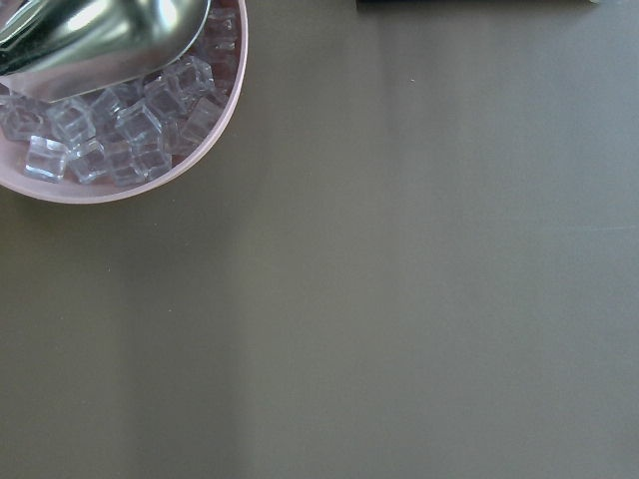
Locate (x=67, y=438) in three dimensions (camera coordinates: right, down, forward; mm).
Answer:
(-201, 160, 365)

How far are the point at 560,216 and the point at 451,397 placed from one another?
6.70 inches

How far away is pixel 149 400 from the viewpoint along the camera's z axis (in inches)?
14.42

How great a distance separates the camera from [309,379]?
0.37m

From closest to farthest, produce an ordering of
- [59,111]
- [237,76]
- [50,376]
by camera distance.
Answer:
[237,76] → [59,111] → [50,376]

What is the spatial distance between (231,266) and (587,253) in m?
0.29

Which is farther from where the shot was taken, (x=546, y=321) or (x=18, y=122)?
(x=546, y=321)

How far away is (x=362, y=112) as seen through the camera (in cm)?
36.5

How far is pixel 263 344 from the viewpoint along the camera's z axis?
1.206 ft

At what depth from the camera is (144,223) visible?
1.193ft

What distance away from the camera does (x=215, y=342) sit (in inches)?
14.43

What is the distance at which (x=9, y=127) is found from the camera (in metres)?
0.31

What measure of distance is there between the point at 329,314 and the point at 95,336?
0.611 feet

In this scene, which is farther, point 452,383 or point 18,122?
point 452,383

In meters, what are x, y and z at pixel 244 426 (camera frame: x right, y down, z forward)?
(-0.061, 0.151, 0.368)

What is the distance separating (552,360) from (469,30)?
0.27 m

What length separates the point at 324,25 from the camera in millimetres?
363

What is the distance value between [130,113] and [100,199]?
0.07 m

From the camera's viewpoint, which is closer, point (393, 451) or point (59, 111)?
point (59, 111)

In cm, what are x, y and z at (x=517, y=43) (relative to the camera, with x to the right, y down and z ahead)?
(15.7, -15.5, 36.7)

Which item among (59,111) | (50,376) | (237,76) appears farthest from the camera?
(50,376)

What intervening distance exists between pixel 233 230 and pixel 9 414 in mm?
230

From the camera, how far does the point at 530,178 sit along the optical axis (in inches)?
14.53
